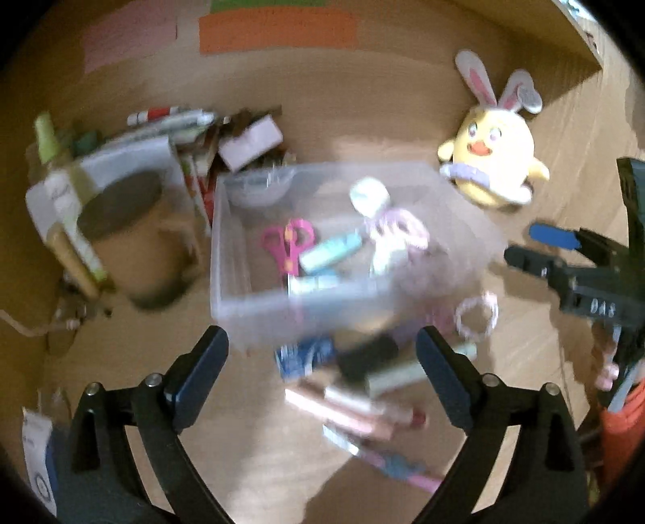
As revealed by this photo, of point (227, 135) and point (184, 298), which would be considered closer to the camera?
point (184, 298)

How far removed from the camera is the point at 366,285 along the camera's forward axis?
16.1 centimetres

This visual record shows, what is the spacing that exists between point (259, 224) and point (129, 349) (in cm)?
20.4

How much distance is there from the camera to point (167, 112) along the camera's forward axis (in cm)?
22.7

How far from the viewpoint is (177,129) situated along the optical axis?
18.3 centimetres

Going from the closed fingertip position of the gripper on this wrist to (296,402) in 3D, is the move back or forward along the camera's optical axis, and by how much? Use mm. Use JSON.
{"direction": "forward", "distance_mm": 25}

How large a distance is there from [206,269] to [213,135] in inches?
5.92

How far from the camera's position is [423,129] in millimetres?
366

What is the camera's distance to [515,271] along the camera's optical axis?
0.27m

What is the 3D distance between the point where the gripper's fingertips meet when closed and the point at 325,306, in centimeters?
3.7

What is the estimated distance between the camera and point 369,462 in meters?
0.13

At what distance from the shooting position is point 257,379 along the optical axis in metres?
0.18

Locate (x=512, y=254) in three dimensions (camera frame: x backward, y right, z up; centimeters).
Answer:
(-14.5, 14.2, 0.5)

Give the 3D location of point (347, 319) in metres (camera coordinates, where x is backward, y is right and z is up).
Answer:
(-0.199, 0.020, -0.048)

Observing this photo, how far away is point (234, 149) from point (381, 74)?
0.24 m

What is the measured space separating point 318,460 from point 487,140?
442mm

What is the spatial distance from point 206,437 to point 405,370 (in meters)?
0.16

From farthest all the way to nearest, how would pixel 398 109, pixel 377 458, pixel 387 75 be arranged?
pixel 398 109, pixel 387 75, pixel 377 458

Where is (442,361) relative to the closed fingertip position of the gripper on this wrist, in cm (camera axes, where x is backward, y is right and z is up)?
(4.9, 4.6, -0.4)

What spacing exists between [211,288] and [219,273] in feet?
0.04

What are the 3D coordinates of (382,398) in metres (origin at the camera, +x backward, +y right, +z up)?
(-0.169, 0.047, -0.107)

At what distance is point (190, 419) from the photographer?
2.49 inches

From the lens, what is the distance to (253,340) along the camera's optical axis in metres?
0.17

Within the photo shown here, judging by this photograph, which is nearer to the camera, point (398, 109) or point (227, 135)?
point (227, 135)

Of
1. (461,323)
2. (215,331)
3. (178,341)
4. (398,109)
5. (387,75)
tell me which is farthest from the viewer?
(398,109)

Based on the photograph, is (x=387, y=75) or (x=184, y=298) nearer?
(x=184, y=298)

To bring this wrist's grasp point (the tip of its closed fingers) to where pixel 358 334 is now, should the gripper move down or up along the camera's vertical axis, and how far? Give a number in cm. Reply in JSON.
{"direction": "down", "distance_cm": 2.9}
